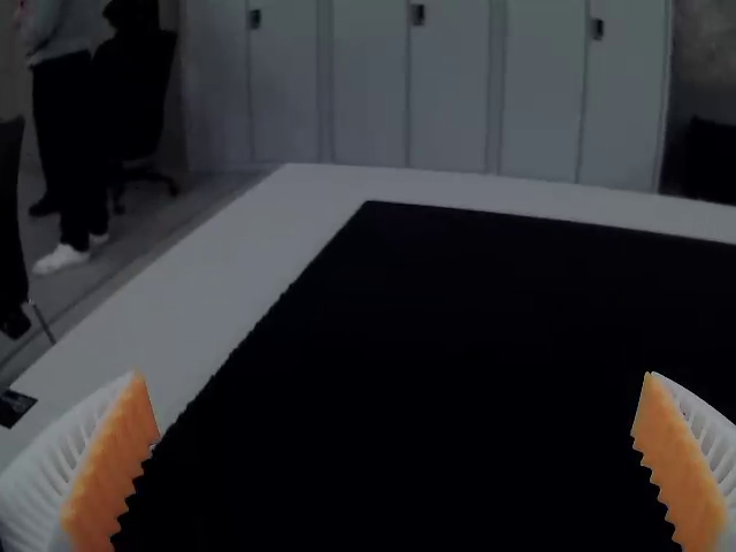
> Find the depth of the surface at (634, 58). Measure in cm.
Estimated at 292.9 centimetres.
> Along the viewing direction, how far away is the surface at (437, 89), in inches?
That's 127.9 inches.
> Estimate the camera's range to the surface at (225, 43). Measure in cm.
I'd estimate 335.9 centimetres.
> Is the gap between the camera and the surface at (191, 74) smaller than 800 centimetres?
Yep.
